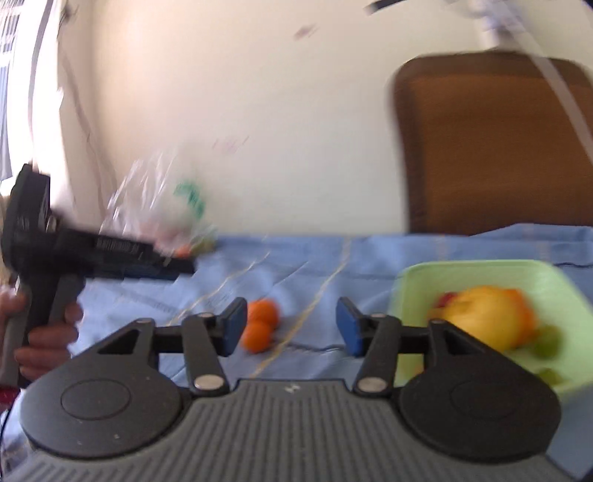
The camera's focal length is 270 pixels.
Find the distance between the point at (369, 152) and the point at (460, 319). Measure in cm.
approximately 31.6 centimetres
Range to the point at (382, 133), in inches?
approximately 15.4 inches
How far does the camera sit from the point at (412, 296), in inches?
approximately 10.0 inches
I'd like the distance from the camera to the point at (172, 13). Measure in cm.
approximately 46.1 centimetres
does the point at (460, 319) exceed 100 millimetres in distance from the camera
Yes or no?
yes
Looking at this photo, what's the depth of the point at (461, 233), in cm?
approximately 36.6 centimetres
